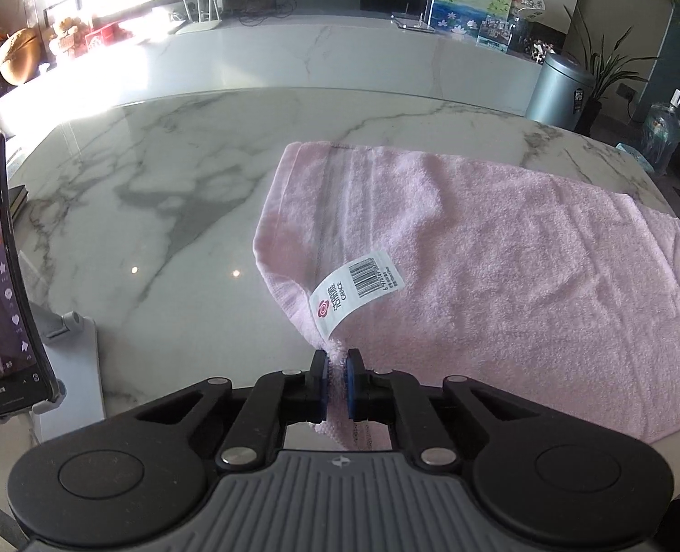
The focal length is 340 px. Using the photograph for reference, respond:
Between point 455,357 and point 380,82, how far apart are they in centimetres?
142.1

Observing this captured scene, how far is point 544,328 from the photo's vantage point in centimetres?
24.1

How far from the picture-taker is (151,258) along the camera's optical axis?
26.4 centimetres

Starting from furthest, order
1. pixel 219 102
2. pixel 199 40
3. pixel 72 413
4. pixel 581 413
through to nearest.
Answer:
pixel 199 40
pixel 219 102
pixel 581 413
pixel 72 413

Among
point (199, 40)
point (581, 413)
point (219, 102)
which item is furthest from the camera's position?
point (199, 40)

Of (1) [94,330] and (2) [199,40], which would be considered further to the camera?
(2) [199,40]

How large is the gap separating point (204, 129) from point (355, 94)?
224 millimetres

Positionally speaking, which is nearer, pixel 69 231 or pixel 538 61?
pixel 69 231

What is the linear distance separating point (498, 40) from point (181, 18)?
1484 millimetres

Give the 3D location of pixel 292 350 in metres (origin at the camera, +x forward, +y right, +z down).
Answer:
(0.226, -0.032, 0.050)

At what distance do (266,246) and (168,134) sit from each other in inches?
10.10

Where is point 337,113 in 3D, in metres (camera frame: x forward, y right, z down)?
(0.419, -0.004, -0.216)

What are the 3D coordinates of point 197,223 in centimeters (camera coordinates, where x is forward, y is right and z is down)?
(28.9, -12.9, -4.8)

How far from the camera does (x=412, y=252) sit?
28.2cm

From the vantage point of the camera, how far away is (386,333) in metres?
0.237

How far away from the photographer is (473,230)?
11.98 inches

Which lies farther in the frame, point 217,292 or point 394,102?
point 394,102

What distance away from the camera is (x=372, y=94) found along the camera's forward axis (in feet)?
1.516

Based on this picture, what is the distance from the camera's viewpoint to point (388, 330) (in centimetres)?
23.8

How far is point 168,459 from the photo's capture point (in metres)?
0.053

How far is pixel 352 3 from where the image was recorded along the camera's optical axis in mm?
1229

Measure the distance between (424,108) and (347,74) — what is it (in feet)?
3.455

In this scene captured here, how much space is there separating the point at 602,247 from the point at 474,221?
176mm
